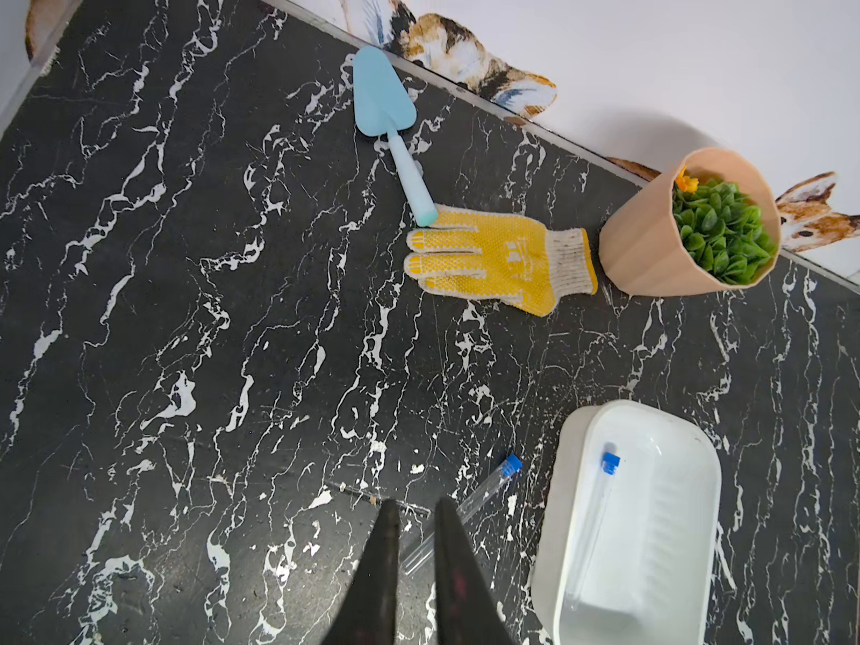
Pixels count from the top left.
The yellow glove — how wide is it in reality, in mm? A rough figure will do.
102
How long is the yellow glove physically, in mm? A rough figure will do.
235
